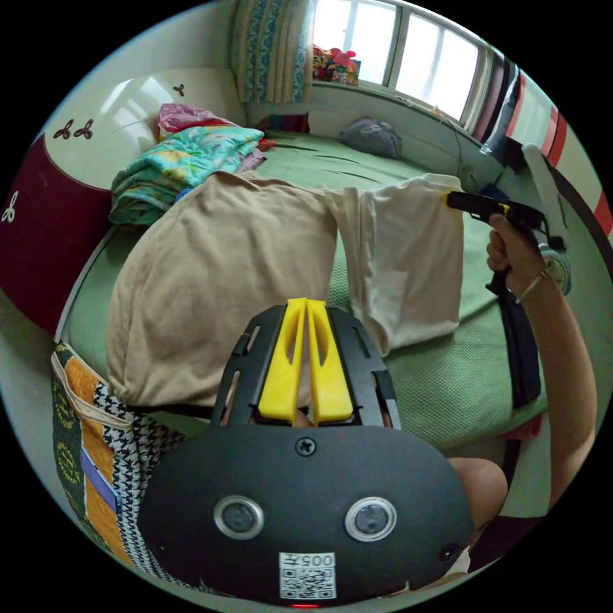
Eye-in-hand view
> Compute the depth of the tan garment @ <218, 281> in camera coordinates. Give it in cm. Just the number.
18.2
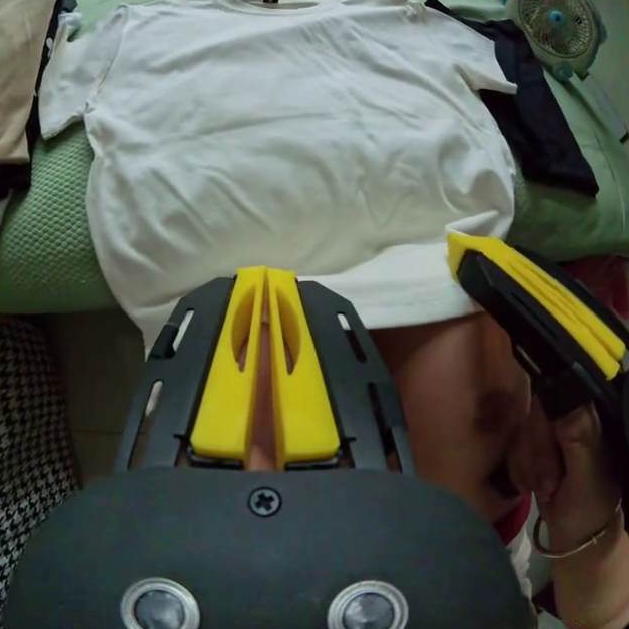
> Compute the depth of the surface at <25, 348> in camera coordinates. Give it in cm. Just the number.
38.7
